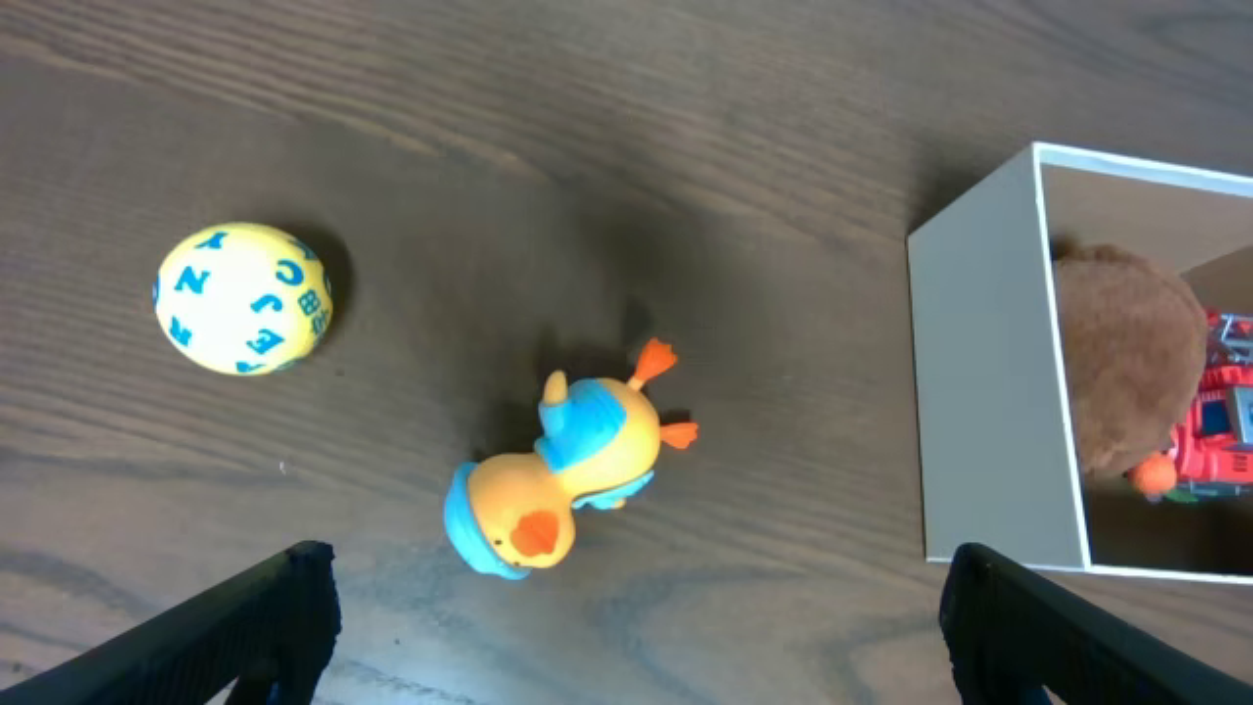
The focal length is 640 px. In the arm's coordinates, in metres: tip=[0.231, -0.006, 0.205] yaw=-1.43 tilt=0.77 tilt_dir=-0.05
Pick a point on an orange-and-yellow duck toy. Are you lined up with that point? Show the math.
Orange-and-yellow duck toy: pixel (519, 492)
Where the gripper would land if lowered straight down: (554, 557)
Offset right in the image ≈ -0.016 m
Offset up in the image ≈ 0.024 m
Image right, in the arm's axes = (cos(yaw), sin(yaw)) = (cos(-1.43), sin(-1.43)) = (0.140, -0.990)
Image up, in the arm's axes = (-sin(yaw), cos(yaw)) = (0.990, 0.140)
Move = offset right × image right + offset up × image up = -0.016 × (0.140, -0.990) + 0.024 × (0.990, 0.140) = (0.022, 0.019) m
Goal = tip + move = (0.231, -0.006) + (0.022, 0.019) = (0.253, 0.013) m
Distance to move = √(0.022² + 0.019²) = 0.029 m
Lined up (within 0.02 m)? 0.029 ≥ 0.02, so no
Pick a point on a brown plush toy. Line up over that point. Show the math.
Brown plush toy: pixel (1128, 310)
Where the gripper would land if lowered straight down: (554, 557)
Offset right in the image ≈ 0.258 m
Offset up in the image ≈ 0.109 m
Image right, in the arm's axes = (cos(yaw), sin(yaw)) = (cos(-1.43), sin(-1.43)) = (0.140, -0.990)
Image up, in the arm's axes = (-sin(yaw), cos(yaw)) = (0.990, 0.140)
Move = offset right × image right + offset up × image up = 0.258 × (0.140, -0.990) + 0.109 × (0.990, 0.140) = (0.144, -0.240) m
Goal = tip + move = (0.231, -0.006) + (0.144, -0.240) = (0.375, -0.246) m
Distance to move = √(0.144² + (-0.240)²) = 0.280 m
Lined up already (within 0.02 m)? 0.280 ≥ 0.02, so no
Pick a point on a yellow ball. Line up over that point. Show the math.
Yellow ball: pixel (241, 290)
Where the gripper would land if lowered straight down: (554, 557)
Offset right in the image ≈ -0.127 m
Offset up in the image ≈ 0.099 m
Image right, in the arm's axes = (cos(yaw), sin(yaw)) = (cos(-1.43), sin(-1.43)) = (0.140, -0.990)
Image up, in the arm's axes = (-sin(yaw), cos(yaw)) = (0.990, 0.140)
Move = offset right × image right + offset up × image up = -0.127 × (0.140, -0.990) + 0.099 × (0.990, 0.140) = (0.080, 0.140) m
Goal = tip + move = (0.231, -0.006) + (0.080, 0.140) = (0.311, 0.134) m
Distance to move = √(0.080² + 0.140²) = 0.161 m
Lined up already (within 0.02 m)? 0.161 ≥ 0.02, so no
